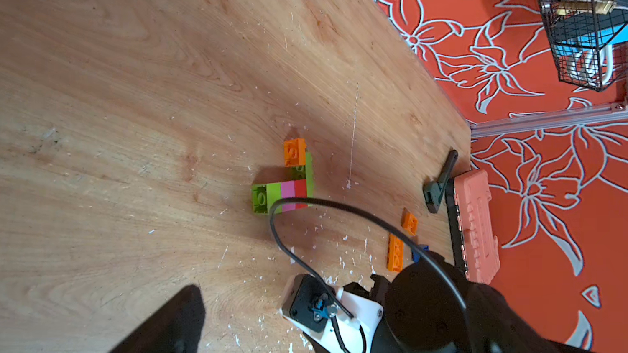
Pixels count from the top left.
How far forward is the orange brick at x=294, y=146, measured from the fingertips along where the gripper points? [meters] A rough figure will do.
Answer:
0.26 meters ahead.
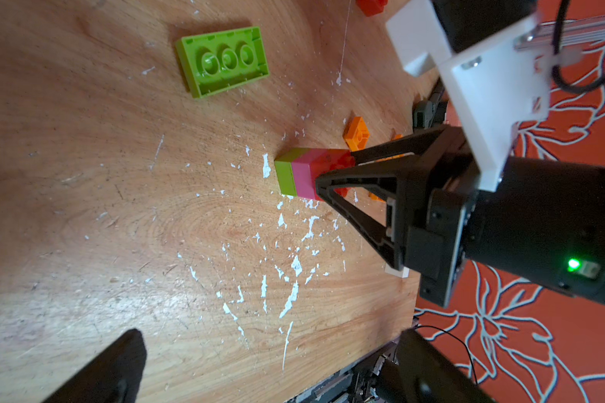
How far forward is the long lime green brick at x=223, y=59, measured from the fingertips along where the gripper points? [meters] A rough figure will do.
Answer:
0.13 meters ahead.
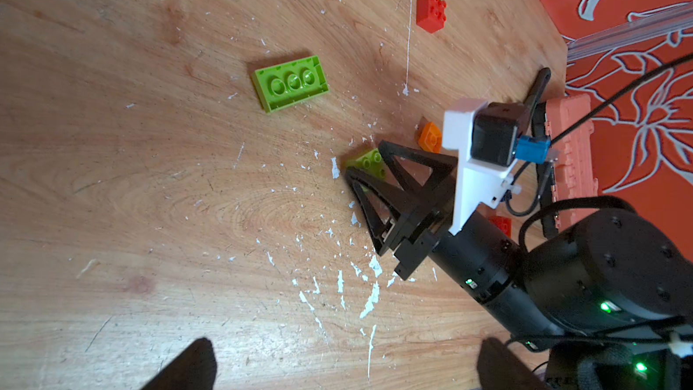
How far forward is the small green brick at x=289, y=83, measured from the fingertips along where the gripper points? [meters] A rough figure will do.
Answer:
0.19 meters ahead.
